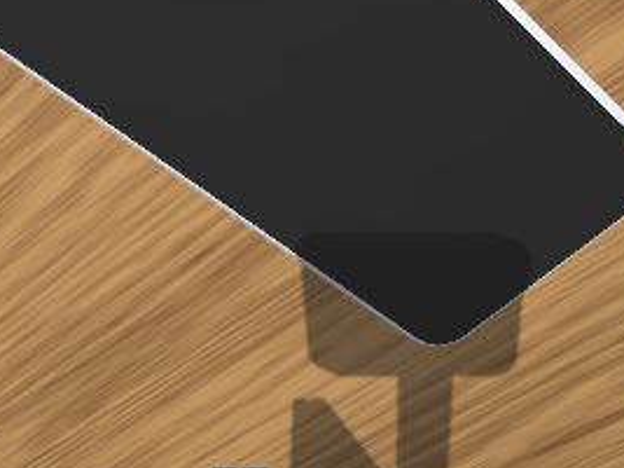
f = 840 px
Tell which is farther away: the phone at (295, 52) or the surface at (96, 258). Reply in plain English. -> Checking the phone at (295, 52) against the surface at (96, 258), the farther from the camera turns out to be the surface at (96, 258).
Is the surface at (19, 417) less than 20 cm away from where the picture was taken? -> no
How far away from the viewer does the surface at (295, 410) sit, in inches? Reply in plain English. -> Seen from the camera, the surface at (295, 410) lies at a depth of 9.8 in.
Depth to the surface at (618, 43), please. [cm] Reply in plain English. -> The depth of the surface at (618, 43) is 19.1 cm.
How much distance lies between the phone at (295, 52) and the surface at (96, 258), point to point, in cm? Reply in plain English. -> The real-world distance between the phone at (295, 52) and the surface at (96, 258) is approximately 7.7 cm.
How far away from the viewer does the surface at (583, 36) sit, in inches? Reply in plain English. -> The range from the camera to the surface at (583, 36) is 7.4 in.
